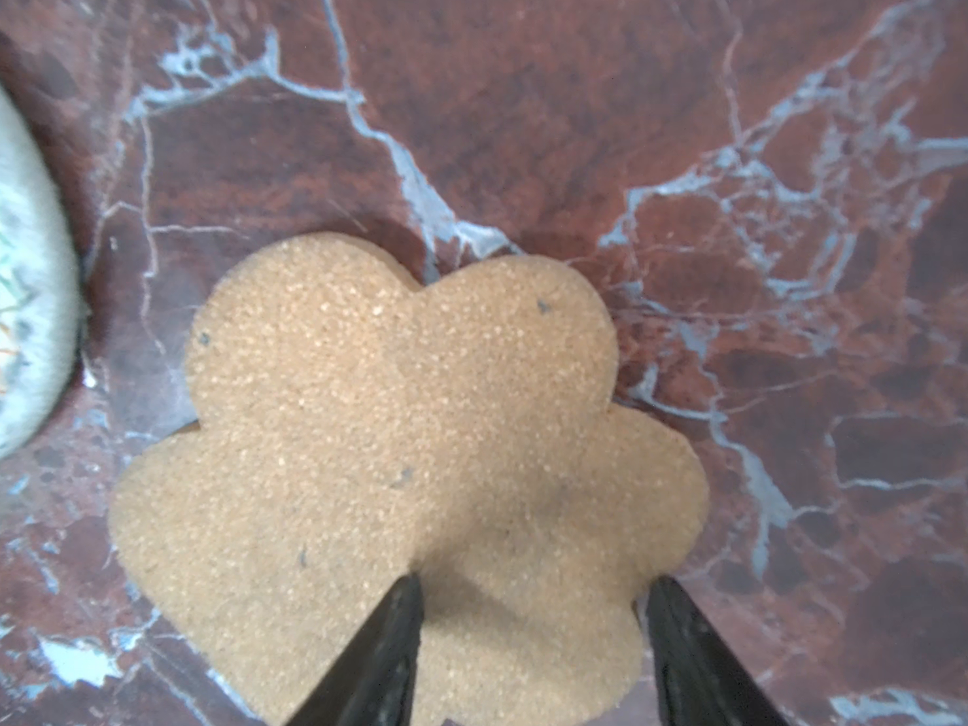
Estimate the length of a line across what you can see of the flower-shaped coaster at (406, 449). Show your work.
True size: about 11.8 cm
Opposite edges: (134, 459), (702, 524)
Size in pixels = sqrt((702 - 134)^2 + (524 - 459)^2) = 572 px
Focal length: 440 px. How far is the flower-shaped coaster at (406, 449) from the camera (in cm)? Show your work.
Distance from the camera = focal length * true size / size in pixels = 440 * 11.8 / 572 = 9.1 cm
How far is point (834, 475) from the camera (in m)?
0.091
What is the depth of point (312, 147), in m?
0.082
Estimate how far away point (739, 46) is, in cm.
7.4
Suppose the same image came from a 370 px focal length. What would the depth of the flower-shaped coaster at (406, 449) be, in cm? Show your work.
Distance from the camera = focal length * true size / size in pixels = 370 * 11.8 / 572 = 7.6 cm
